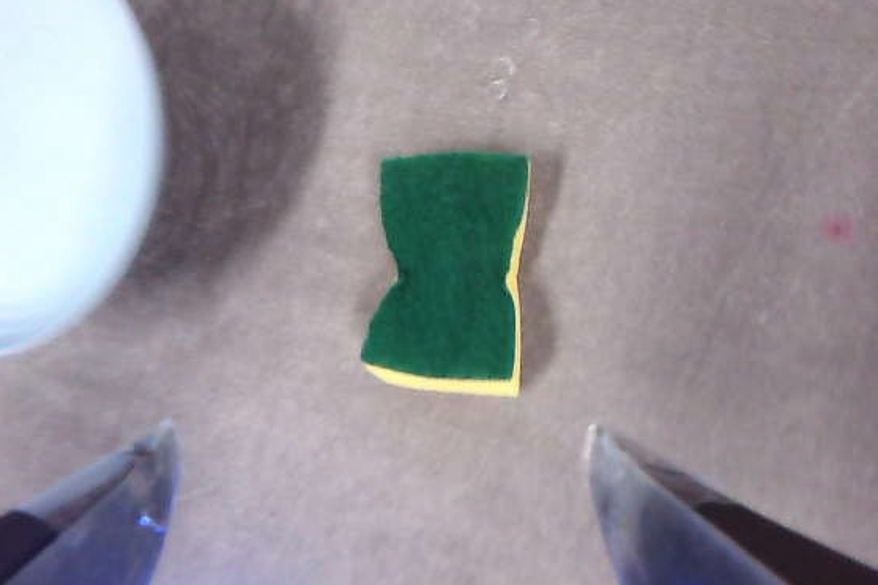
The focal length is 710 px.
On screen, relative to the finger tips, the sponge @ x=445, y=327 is higher.
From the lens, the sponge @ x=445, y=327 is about 29.3 centimetres away.
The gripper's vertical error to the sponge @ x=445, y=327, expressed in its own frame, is 4.1 centimetres down.
